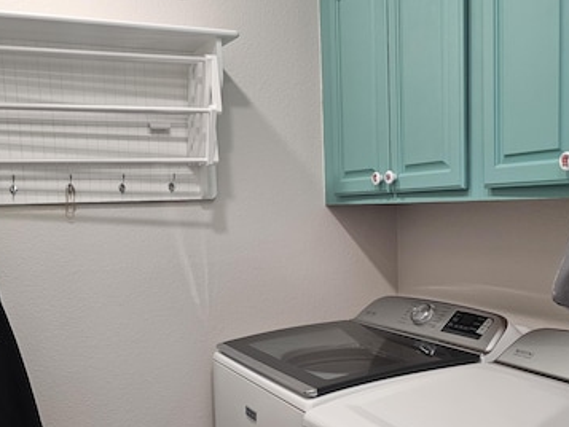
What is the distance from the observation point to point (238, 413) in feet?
6.25

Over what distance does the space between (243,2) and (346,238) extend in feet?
2.74

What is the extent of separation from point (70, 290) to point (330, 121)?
0.99 meters

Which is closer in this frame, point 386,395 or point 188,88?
point 386,395

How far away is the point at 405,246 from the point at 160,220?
88 centimetres

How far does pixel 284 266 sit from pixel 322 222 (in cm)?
20

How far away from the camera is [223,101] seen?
2177 millimetres

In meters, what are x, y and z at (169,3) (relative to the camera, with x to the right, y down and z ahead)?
(-0.35, -0.62, 2.10)

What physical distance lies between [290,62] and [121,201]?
723mm

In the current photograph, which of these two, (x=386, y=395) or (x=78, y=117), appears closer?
(x=386, y=395)

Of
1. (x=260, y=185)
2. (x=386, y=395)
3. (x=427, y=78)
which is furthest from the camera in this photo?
(x=260, y=185)

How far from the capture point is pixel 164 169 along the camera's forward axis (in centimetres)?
208

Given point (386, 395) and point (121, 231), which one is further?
point (121, 231)

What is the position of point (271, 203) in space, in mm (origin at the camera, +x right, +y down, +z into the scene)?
(-43, -31, 2241)

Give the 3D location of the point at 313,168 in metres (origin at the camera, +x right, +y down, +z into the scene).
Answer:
(0.09, -0.15, 2.31)

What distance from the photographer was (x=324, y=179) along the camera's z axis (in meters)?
2.32

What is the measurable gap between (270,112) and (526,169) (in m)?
0.93

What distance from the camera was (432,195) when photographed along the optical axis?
6.11ft

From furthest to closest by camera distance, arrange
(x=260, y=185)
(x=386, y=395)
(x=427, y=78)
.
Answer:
(x=260, y=185), (x=427, y=78), (x=386, y=395)

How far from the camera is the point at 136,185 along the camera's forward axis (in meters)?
2.04

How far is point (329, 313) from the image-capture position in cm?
234

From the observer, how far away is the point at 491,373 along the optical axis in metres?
1.70

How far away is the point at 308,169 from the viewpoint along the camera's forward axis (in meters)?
2.30
